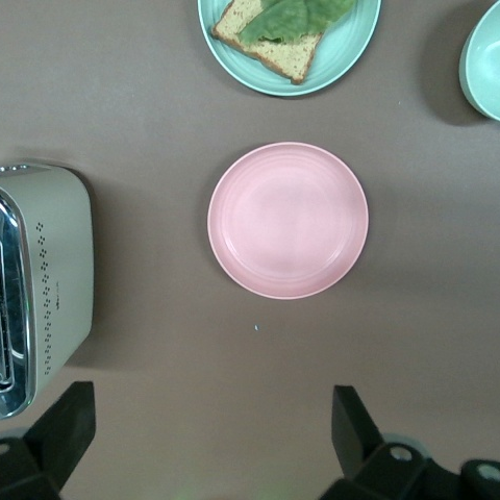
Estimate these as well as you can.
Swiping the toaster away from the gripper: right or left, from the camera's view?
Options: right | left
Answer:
left
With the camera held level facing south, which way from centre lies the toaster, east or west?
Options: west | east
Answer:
east
